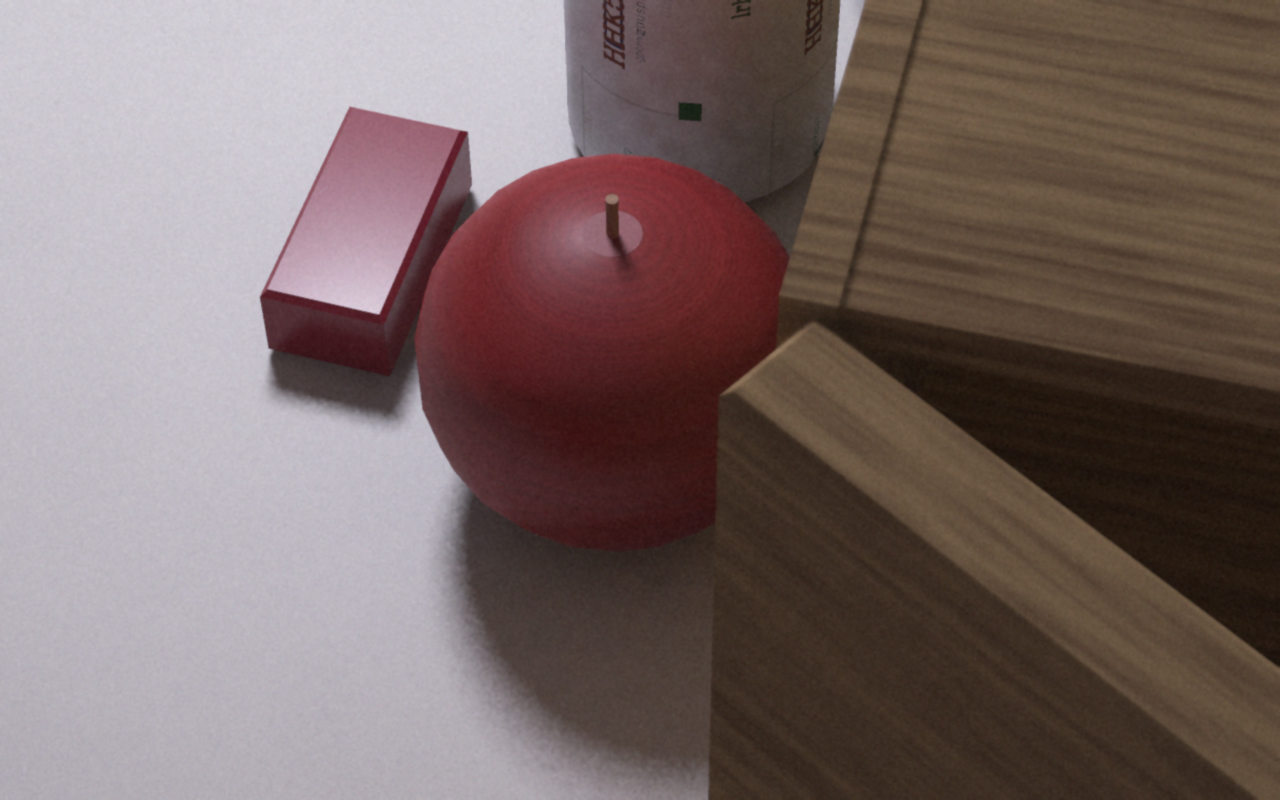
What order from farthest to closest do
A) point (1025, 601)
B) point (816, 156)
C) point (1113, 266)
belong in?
point (816, 156) → point (1113, 266) → point (1025, 601)

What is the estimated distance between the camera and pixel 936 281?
0.302 meters

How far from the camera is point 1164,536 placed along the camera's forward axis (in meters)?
0.448

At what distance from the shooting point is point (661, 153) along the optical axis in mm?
655

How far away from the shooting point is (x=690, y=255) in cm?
57.2

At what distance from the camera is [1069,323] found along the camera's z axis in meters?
0.299

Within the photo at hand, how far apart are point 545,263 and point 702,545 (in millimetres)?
82

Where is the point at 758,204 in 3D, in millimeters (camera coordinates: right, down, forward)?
(27, -45, 676)

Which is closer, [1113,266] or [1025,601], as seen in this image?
[1025,601]

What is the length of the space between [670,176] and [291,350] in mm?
108

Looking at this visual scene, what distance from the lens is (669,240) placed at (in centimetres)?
57.3

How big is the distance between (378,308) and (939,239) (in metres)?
0.337

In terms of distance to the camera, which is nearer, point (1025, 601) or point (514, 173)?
point (1025, 601)

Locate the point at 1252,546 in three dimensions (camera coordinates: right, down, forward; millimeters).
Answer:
(93, 22, 447)

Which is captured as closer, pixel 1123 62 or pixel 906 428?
pixel 906 428

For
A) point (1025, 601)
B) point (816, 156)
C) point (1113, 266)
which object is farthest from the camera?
point (816, 156)

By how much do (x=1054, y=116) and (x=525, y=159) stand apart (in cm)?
37.7

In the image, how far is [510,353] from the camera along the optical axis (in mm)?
568

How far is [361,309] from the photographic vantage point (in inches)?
24.85

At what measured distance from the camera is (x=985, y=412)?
1.516ft

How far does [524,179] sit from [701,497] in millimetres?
75

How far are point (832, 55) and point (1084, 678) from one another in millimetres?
397

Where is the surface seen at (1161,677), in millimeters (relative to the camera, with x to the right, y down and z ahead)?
(49, 26, 273)
